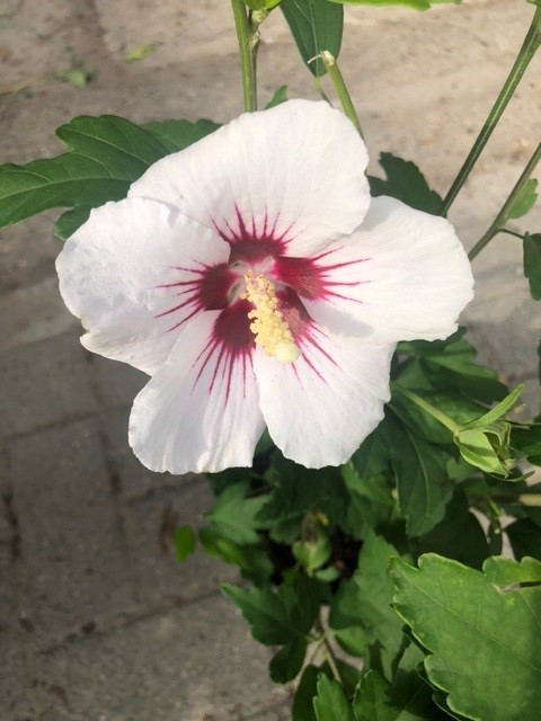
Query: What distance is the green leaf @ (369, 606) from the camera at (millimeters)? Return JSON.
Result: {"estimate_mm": 375}
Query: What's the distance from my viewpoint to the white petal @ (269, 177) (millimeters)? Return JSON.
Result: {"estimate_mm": 265}
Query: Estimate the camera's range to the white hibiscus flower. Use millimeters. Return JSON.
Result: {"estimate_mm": 297}
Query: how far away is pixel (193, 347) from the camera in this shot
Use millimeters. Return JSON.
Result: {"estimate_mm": 292}
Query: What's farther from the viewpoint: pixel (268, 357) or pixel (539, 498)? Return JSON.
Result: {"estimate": "pixel (539, 498)"}
